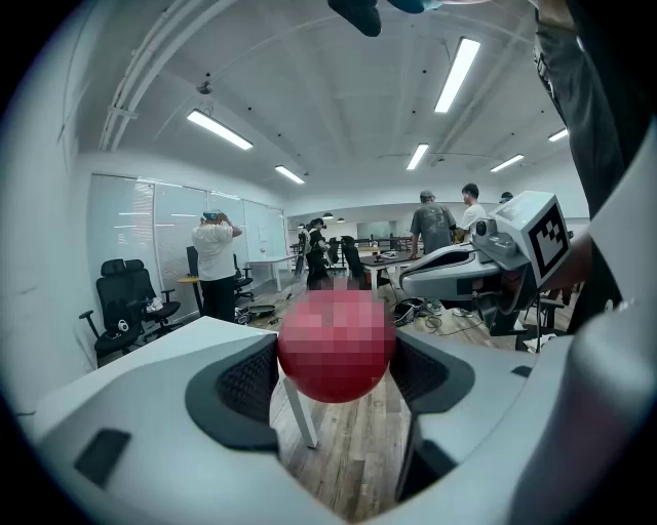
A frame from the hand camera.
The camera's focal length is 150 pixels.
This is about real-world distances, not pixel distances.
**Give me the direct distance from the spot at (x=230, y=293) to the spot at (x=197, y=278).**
0.9 m

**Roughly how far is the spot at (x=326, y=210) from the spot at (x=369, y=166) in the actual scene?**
2.0 m

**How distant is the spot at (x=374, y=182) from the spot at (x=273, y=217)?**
3.4 m

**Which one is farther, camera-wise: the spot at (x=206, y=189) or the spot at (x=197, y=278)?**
the spot at (x=206, y=189)

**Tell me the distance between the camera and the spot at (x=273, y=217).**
4.7 m

